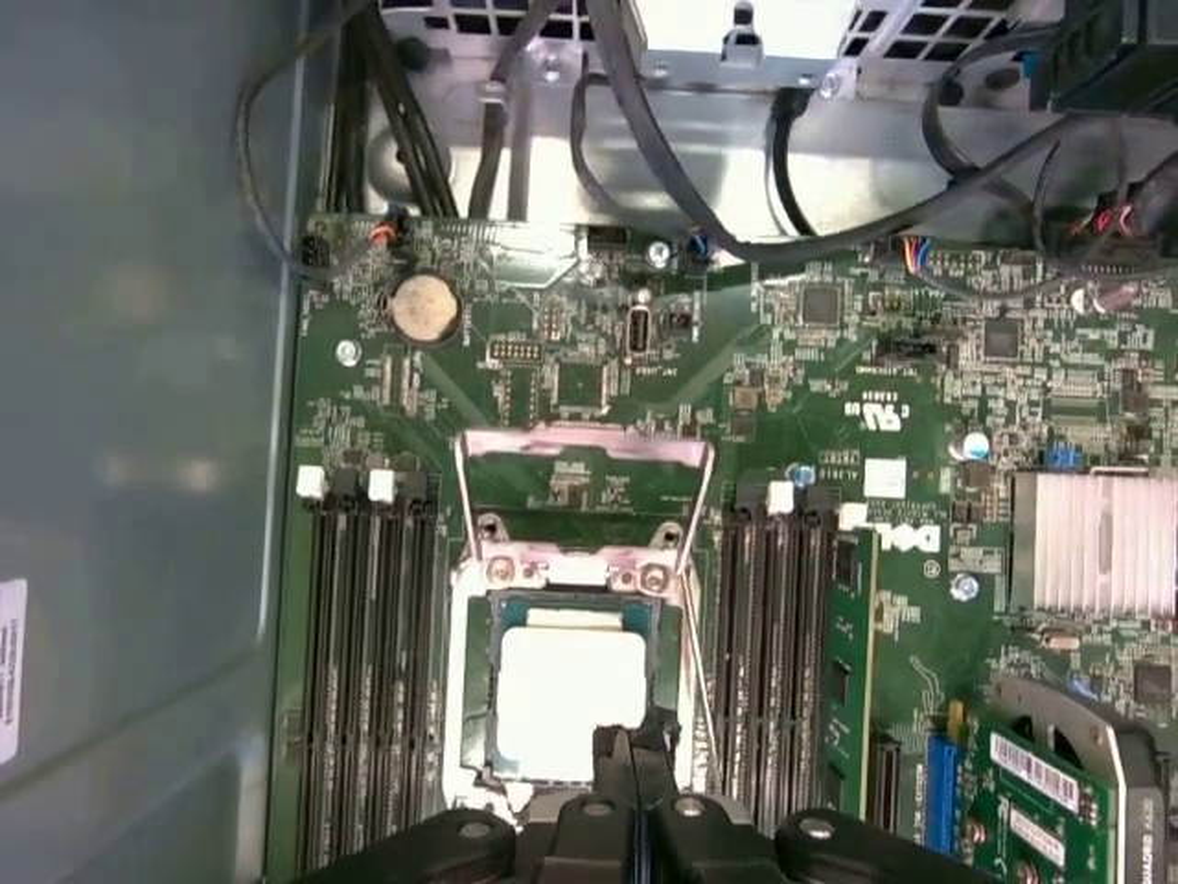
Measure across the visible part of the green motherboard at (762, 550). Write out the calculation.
True size ~ 23.1 cm
Edges: (288, 550), (1050, 550)
Apparent size = 1050 - 288 = 762 px
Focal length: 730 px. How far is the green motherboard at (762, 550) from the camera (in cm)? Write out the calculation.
Depth = focal length * true size / apparent size = 730 * 23.1 / 762 = 22.1 cm
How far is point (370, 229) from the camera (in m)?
0.229
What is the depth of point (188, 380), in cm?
17.0
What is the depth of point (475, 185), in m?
0.242
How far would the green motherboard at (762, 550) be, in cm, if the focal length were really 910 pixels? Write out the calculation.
Depth = focal length * true size / apparent size = 910 * 23.1 / 762 = 27.6 cm
